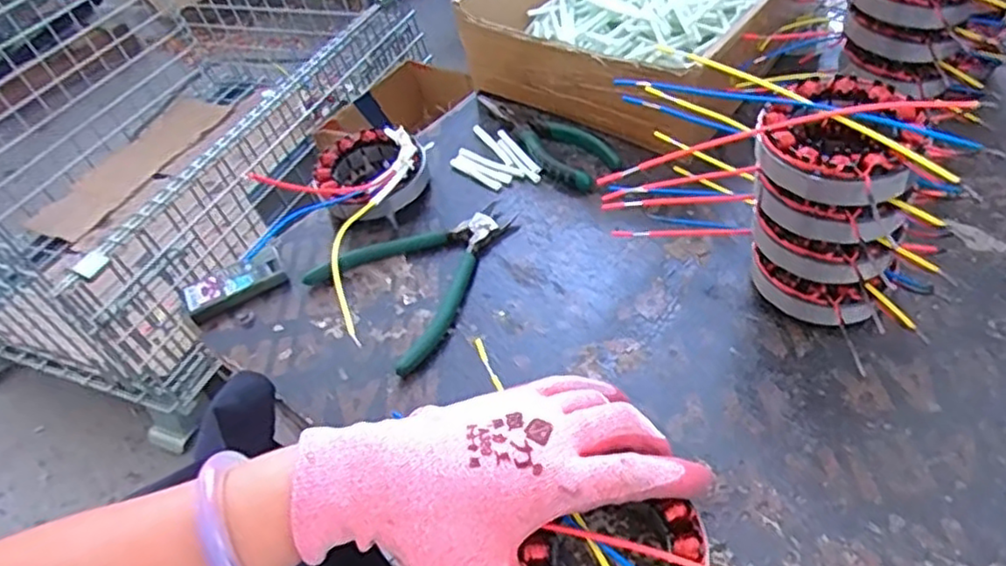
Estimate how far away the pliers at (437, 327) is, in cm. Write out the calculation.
Opposite edges: (303, 282), (512, 218)
Real size across the line of sight ~ 15.6 cm
Apparent size = sqrt((512 - 303)**2 + (282 - 218)**2) = 219 px
Focal length ~ 670 px
Depth = focal length * real size / apparent size = 670 * 15.6 / 219 = 47.7 cm
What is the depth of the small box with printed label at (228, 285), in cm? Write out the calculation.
Opposite edges: (185, 309), (281, 262)
Real size across the line of sight ~ 7.7 cm
Apparent size = sqrt((281 - 185)**2 + (309 - 262)**2) = 107 px
Depth = focal length * real size / apparent size = 670 * 7.7 / 107 = 48.2 cm
